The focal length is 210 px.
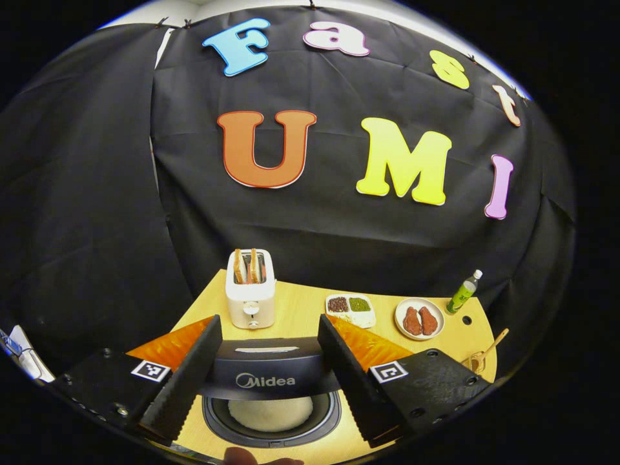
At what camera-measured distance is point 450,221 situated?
65.1 centimetres

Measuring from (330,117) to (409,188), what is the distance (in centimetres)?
35.2

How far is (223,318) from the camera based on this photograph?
18.05 inches

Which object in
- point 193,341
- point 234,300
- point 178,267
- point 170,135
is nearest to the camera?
point 193,341

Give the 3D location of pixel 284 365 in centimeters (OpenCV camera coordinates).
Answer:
(-1.3, 10.0, 10.9)

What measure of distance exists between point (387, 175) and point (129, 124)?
2.805ft

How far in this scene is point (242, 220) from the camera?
66.3 cm

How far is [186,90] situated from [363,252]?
0.89 metres

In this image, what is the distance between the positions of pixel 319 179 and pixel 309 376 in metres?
0.59

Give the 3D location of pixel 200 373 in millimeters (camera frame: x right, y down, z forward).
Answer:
(-56, 90, 76)

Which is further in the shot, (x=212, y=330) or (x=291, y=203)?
(x=291, y=203)

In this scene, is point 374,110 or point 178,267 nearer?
point 374,110

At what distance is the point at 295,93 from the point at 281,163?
26.7cm

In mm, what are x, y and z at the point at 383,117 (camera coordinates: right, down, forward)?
(250, -406, 526)

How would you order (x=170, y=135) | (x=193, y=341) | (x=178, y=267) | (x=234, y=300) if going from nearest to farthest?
(x=193, y=341), (x=234, y=300), (x=170, y=135), (x=178, y=267)

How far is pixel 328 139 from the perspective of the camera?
22.26 inches

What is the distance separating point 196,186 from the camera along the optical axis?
60.4 centimetres

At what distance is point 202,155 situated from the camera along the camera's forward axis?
566 mm

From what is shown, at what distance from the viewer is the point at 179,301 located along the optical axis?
0.77 m

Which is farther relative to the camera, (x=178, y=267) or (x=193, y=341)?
(x=178, y=267)

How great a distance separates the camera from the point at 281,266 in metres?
0.72

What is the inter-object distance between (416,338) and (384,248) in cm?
35.5

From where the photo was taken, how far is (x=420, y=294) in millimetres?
788
